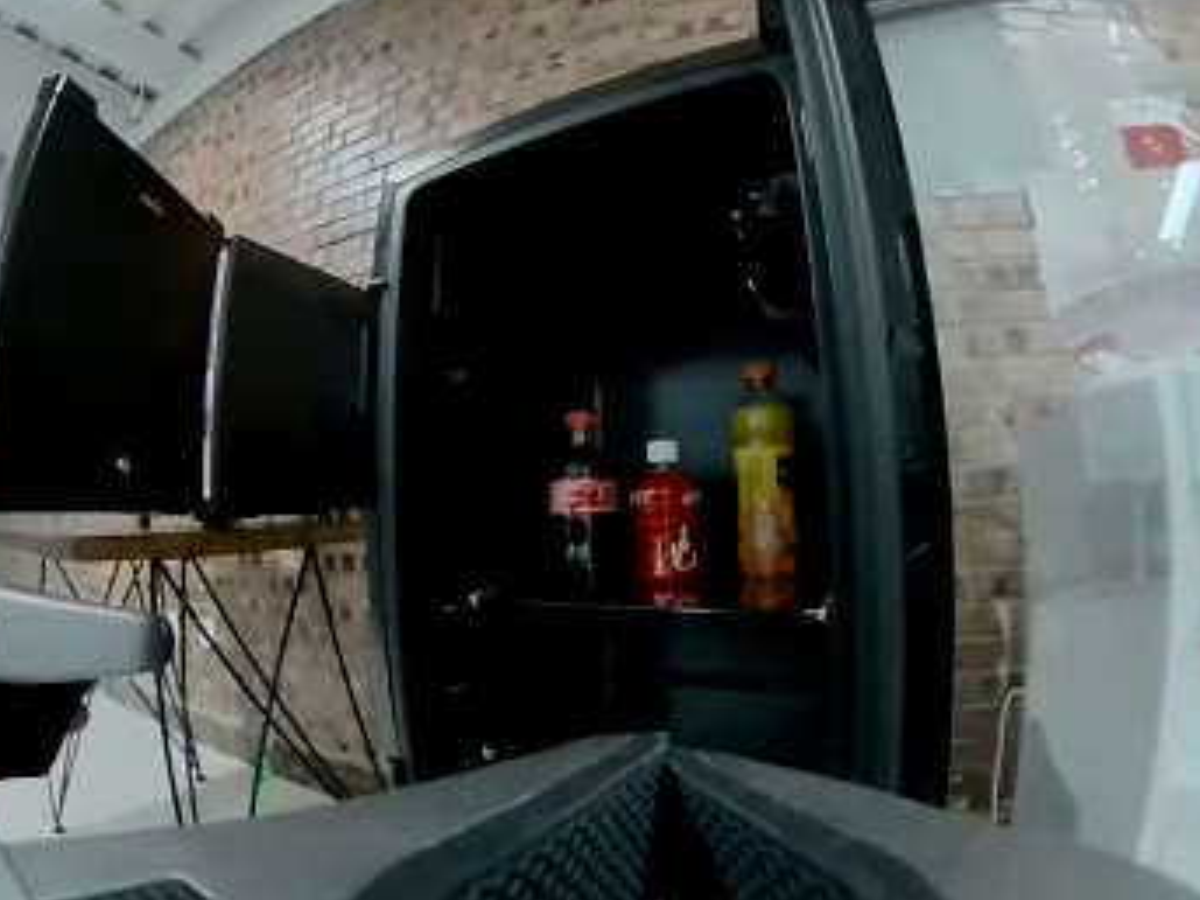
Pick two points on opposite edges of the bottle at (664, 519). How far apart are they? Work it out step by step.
Real size ≈ 15.5 cm
Opposite edges: (664, 442), (664, 604)
Size in the image = 604 - 442 = 162 px
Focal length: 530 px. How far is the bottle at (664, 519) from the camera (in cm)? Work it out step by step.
Depth = focal length * real size / size in the image = 530 * 15.5 / 162 = 50.7 cm
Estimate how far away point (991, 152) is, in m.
0.207
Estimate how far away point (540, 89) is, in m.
1.045
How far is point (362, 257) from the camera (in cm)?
116.6
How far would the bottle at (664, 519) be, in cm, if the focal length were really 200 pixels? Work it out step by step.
Depth = focal length * real size / size in the image = 200 * 15.5 / 162 = 19.1 cm
